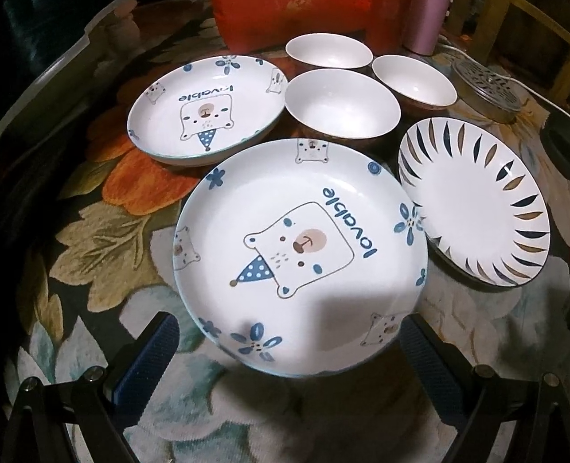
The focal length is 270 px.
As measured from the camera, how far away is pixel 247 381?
17.5 cm

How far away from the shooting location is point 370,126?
251 millimetres

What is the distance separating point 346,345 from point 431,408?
0.094m

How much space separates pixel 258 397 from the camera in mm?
170

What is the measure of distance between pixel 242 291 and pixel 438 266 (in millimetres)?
166

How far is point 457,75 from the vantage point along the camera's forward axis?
12.02 inches

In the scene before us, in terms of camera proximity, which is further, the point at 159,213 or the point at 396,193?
the point at 159,213

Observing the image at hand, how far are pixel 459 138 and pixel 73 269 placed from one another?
44.5cm

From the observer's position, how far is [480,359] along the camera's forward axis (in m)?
0.172

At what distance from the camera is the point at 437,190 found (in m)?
0.242

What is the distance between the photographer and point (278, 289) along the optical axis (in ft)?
0.650

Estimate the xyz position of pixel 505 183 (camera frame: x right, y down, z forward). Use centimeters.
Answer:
(25.6, -5.8, 23.9)

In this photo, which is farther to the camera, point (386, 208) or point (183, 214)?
point (386, 208)

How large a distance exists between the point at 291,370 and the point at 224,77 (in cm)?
33.9

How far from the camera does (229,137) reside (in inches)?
10.48

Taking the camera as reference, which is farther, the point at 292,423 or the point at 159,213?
the point at 159,213

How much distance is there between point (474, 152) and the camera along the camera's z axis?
0.255 metres

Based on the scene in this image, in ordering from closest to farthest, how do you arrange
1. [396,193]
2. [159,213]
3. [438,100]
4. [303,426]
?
[303,426]
[396,193]
[159,213]
[438,100]

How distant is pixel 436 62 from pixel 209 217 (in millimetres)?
477

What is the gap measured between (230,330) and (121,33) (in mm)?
527

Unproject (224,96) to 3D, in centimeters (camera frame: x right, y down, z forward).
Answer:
(-7.4, -16.4, 29.9)

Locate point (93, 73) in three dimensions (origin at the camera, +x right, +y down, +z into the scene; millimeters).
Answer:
(-355, -294, 347)

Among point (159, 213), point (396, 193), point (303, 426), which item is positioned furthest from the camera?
point (159, 213)
